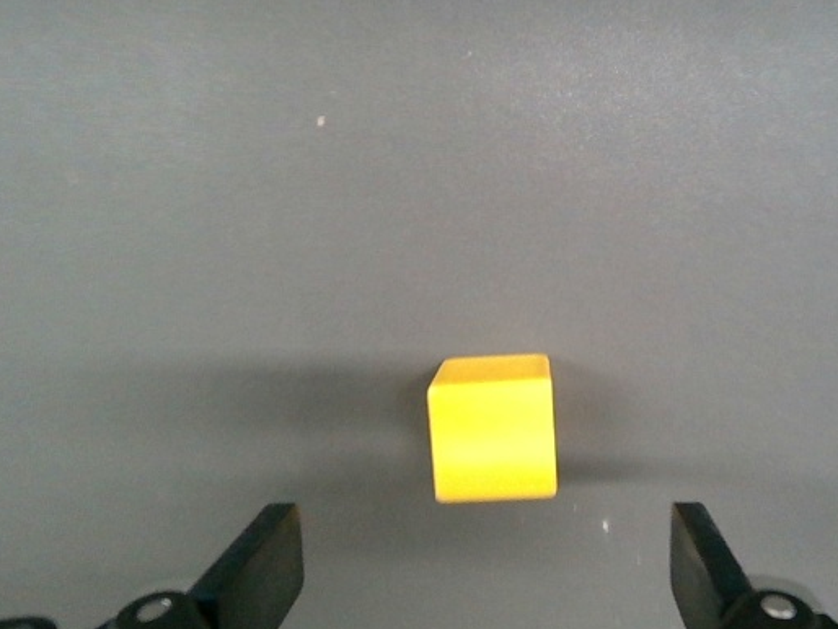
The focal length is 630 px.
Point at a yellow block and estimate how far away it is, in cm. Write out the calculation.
Pixel: (489, 404)
Opposite edges: (431, 431), (553, 425)
Size in the image = sqrt((553 - 431)^2 + (431 - 425)^2) = 122 px
Physical size: about 4.7 cm
Depth = focal length * physical size / size in the image = 630 * 4.7 / 122 = 24.3 cm
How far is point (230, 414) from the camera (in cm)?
30.2
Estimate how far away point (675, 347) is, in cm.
29.7
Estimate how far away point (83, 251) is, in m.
0.29
